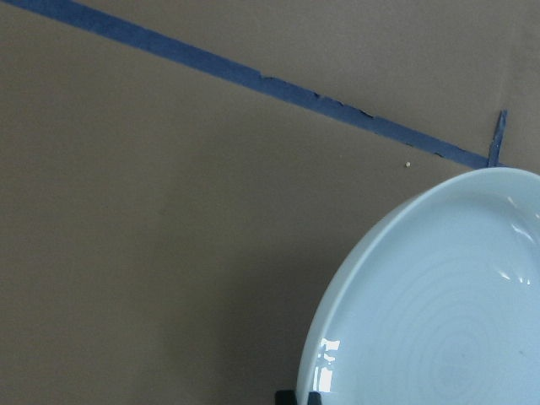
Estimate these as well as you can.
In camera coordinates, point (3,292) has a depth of 15.8 centimeters.
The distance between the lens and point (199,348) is 19.0 centimeters.
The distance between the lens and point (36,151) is 16.1 centimeters.
